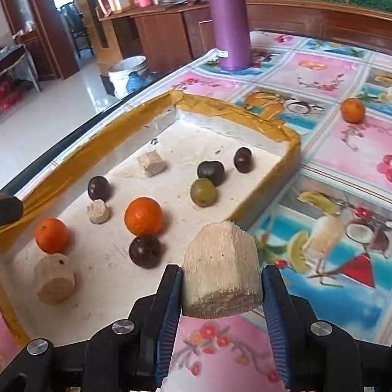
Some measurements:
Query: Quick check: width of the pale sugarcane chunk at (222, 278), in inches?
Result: 1.2
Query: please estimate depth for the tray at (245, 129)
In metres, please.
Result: 0.306
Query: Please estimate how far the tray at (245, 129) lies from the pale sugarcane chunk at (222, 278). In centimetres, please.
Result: 23.1
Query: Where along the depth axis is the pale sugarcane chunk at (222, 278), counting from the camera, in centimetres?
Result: 10.2
